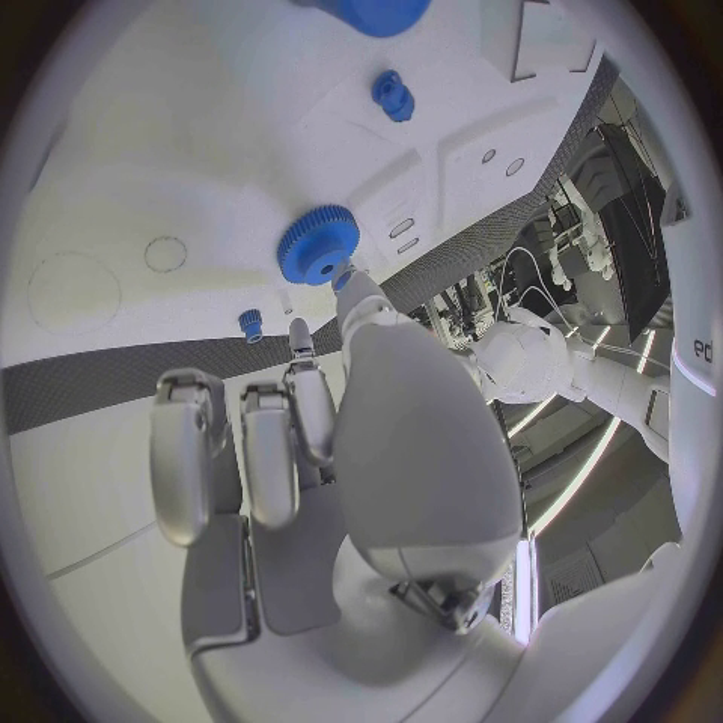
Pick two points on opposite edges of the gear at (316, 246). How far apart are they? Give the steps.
Actual span ≈ 5.9 cm
Endpoints: (285, 278), (350, 213)
Span in the image = √((350 - 285)² + (278 - 213)²) = 92 px
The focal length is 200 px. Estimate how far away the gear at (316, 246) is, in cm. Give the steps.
Depth = focal length · actual span / span in the image = 200 · 5.9 / 92 = 12.8 cm
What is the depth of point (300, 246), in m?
0.122
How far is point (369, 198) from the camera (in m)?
0.121
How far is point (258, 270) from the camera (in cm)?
13.5
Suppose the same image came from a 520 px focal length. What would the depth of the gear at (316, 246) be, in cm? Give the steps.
Depth = focal length · actual span / span in the image = 520 · 5.9 / 92 = 33.3 cm
